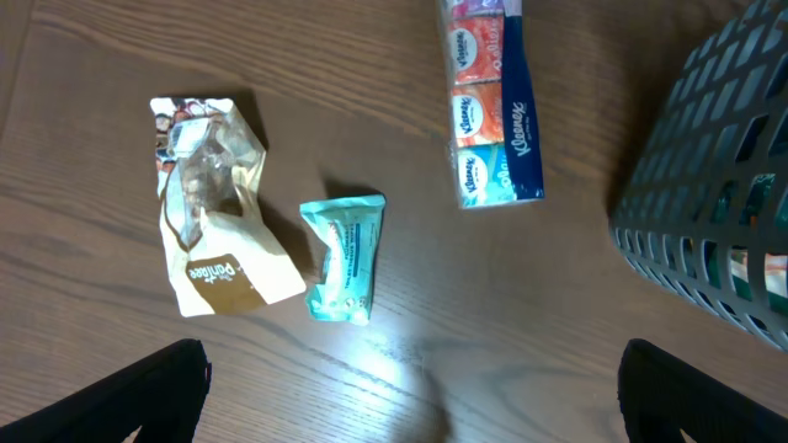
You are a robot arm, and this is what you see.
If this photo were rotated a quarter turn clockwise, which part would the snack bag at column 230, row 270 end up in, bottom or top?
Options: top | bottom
top
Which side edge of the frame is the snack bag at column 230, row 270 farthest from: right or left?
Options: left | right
right
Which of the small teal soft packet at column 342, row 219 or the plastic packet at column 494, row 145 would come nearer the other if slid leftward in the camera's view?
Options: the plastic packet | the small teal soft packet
the plastic packet
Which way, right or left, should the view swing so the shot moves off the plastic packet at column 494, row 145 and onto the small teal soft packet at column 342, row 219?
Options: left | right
left
